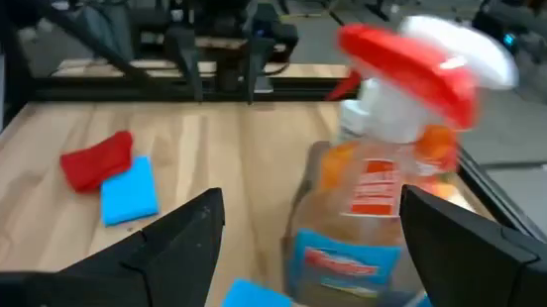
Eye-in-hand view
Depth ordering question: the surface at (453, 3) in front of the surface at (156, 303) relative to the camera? Nope.
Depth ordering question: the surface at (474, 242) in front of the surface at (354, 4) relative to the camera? Yep.
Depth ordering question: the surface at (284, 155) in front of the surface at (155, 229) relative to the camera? Nope.
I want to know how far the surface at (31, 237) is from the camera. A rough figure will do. 38 cm.
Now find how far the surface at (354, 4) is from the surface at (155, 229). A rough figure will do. 477 cm.
